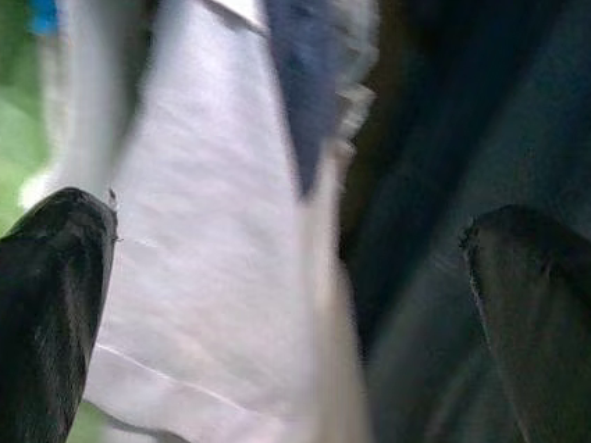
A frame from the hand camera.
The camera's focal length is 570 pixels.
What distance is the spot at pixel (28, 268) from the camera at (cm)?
6.7 centimeters

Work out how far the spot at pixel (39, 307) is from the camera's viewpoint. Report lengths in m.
0.065 meters

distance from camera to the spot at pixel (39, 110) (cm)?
24.9 centimeters

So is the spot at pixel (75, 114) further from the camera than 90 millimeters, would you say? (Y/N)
Y

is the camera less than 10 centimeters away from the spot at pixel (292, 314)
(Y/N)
N

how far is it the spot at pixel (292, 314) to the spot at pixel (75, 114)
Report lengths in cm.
13.1 centimeters

